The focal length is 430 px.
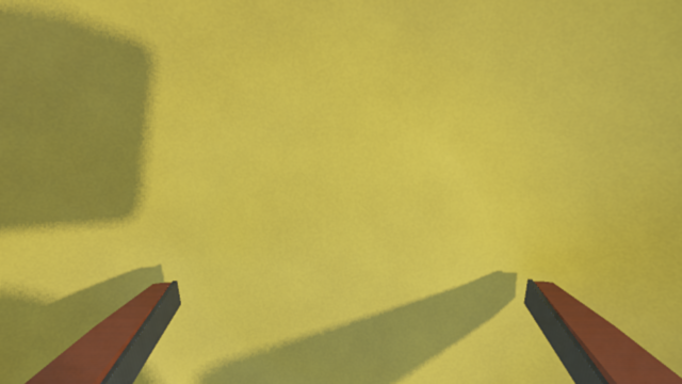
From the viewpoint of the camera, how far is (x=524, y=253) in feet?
0.360

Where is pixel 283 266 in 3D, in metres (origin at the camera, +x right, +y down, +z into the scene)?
(-0.016, 0.020, 0.119)

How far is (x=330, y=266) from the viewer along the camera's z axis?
11.7 cm

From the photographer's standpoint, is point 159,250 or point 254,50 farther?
point 159,250

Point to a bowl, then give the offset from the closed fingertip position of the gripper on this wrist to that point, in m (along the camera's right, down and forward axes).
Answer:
(339,182), offset (-0.003, -0.027, 0.004)

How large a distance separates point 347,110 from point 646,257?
0.244 feet

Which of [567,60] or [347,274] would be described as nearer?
[567,60]

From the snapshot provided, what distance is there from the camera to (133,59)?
0.097m

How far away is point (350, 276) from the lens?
118 millimetres

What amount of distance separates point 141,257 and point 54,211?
2.4 centimetres

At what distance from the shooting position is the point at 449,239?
11.1 cm

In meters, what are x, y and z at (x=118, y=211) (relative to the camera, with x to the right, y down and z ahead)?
(-0.059, 0.005, 0.115)

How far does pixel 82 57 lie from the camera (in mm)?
93

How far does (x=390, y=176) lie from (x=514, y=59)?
0.125 ft

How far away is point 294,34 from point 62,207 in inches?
2.82

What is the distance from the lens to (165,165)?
11.4 centimetres

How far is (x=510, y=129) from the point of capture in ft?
0.330
